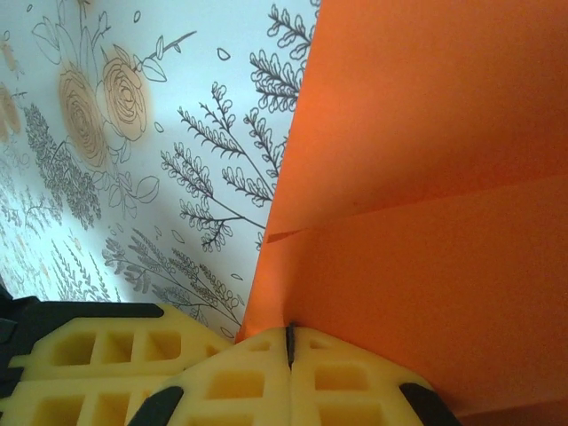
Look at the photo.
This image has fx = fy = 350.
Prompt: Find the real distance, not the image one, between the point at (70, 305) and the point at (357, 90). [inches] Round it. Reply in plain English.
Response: Straight-line distance, the point at (70, 305) to the point at (357, 90): 4 in.

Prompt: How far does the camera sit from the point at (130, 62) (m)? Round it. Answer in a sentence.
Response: The range from the camera to the point at (130, 62) is 0.10 m.

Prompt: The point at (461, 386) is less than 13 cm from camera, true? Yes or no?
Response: Yes.

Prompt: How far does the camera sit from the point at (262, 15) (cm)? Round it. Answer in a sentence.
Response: Looking through the camera, the point at (262, 15) is about 7 cm away.

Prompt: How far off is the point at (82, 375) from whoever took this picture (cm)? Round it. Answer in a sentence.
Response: The distance between the lens and the point at (82, 375) is 9 cm.

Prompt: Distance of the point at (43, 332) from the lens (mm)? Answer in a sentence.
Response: The point at (43, 332) has a depth from the camera of 98 mm.

